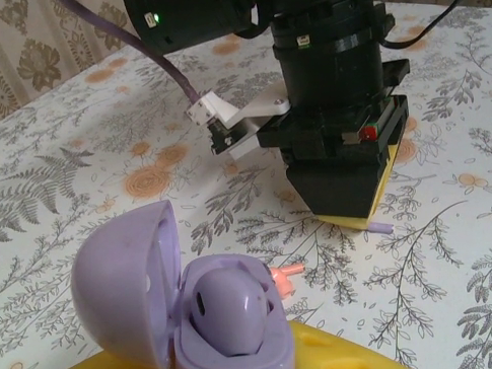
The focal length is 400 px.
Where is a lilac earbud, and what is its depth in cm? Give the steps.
Location: (229, 307)
Edge pixels: (229, 269), (229, 356)
Size in the image = 356 − 269 = 87 px
Real size ≈ 1.4 cm
Depth = focal length × real size ÷ size in the image = 400 × 1.4 ÷ 87 = 6.4 cm
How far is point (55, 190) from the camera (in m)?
0.38
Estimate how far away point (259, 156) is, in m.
0.37
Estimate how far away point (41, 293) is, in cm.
28.8
